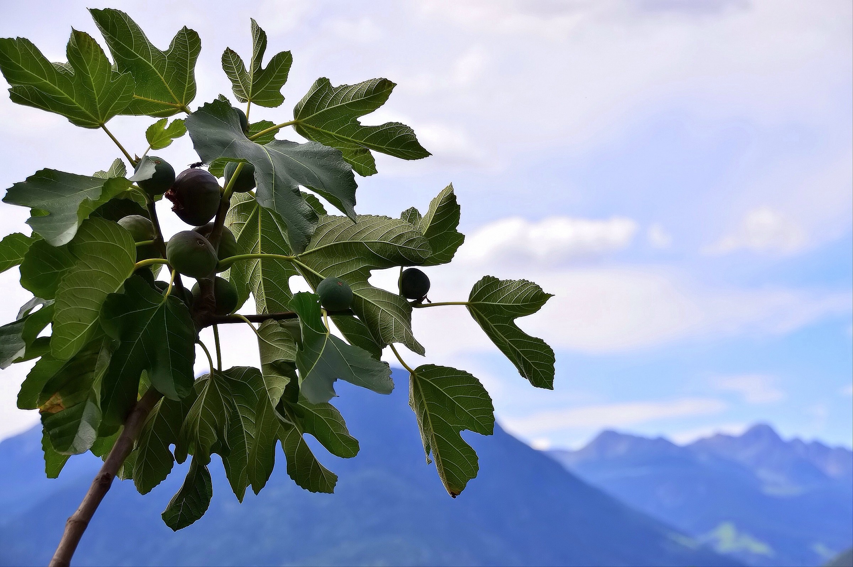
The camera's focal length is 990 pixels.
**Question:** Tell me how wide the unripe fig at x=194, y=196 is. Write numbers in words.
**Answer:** Four centimetres

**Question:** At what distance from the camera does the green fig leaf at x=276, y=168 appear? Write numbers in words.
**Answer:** Seventy-one centimetres

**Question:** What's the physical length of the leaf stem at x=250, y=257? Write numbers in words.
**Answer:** Six centimetres

